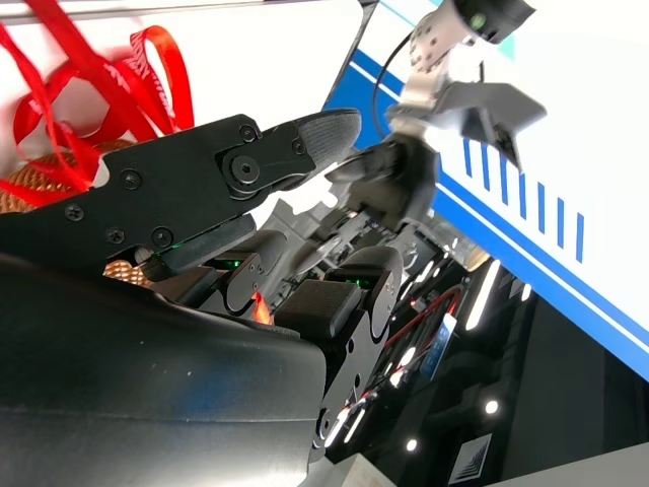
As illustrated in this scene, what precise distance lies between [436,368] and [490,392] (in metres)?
0.79

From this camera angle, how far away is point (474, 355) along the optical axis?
4171 millimetres

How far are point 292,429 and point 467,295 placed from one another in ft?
15.11

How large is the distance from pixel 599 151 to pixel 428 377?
12.476ft

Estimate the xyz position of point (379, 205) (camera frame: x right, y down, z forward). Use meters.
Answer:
(0.050, -0.039, 0.386)

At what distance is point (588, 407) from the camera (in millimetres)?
2664

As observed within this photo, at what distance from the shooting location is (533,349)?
347.5 cm

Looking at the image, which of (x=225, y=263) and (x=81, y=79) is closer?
(x=225, y=263)

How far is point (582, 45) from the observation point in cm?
86.7

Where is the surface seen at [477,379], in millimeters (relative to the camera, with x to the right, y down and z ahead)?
(1449, 1297, 3856)

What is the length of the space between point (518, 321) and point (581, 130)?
3406 mm

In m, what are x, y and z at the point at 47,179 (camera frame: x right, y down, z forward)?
(-0.177, -0.042, 0.250)

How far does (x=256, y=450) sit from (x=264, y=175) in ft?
0.18

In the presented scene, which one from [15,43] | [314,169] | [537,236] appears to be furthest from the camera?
[537,236]

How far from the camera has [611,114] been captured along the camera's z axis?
89.2cm

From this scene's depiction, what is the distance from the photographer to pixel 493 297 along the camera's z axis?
418.3 cm

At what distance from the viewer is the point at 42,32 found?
22.3 centimetres

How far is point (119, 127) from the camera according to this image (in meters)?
0.31

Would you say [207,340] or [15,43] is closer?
[207,340]

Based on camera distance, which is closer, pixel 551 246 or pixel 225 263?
pixel 225 263

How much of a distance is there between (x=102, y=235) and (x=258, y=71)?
1.351 ft

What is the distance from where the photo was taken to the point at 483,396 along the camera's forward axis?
11.878 feet

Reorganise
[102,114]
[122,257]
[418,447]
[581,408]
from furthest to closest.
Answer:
[418,447] > [581,408] > [102,114] > [122,257]
